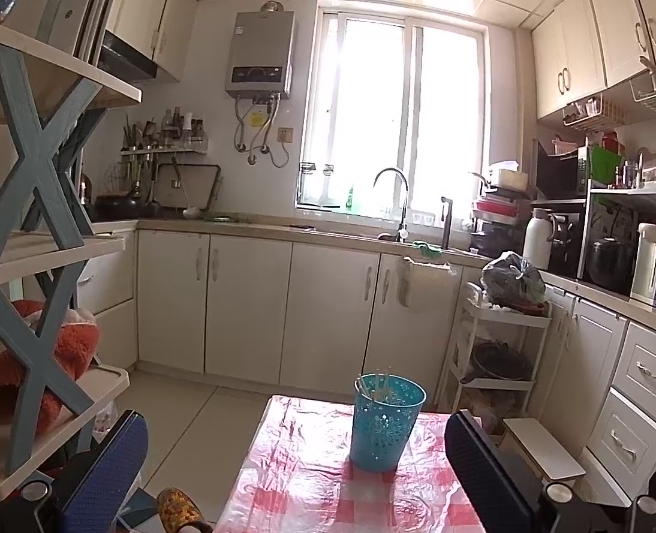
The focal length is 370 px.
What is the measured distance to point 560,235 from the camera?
149.9 cm

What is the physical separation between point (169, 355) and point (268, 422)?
1130mm

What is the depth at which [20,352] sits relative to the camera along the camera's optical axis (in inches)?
7.92

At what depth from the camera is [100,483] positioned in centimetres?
6.6

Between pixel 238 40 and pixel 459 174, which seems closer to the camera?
pixel 238 40

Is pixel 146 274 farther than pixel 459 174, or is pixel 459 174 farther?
pixel 459 174

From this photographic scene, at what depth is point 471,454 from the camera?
0.090m

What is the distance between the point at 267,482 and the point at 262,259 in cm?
111.1

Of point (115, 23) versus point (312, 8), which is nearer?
point (115, 23)

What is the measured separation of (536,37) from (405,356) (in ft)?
6.907

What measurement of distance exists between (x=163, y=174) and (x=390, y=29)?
1.705m

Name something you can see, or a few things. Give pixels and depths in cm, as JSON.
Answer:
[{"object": "red-and-white checked cloth", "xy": [345, 526], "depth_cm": 46.3}, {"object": "blue perforated cup", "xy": [384, 427], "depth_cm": 59.8}]

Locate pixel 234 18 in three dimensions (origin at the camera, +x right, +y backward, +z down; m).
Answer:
(-0.536, -1.906, -1.598)

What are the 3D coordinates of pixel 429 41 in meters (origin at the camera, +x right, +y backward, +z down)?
(0.677, -2.016, -1.469)

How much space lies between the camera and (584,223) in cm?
137.1

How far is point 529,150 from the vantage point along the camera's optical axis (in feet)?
6.194

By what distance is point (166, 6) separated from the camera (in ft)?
5.106

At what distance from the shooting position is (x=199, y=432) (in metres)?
1.292
